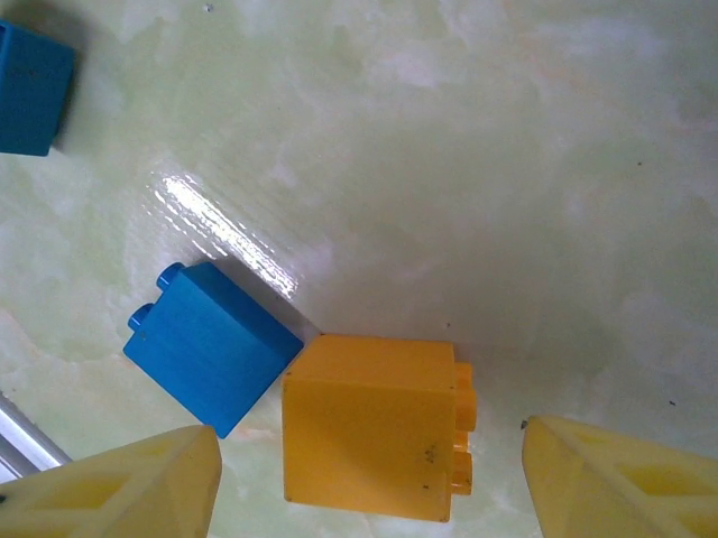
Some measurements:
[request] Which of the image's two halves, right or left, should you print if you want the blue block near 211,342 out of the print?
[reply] right
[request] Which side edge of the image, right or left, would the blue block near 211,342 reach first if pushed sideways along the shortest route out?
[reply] left
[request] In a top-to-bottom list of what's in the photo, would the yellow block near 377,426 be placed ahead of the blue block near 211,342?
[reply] no
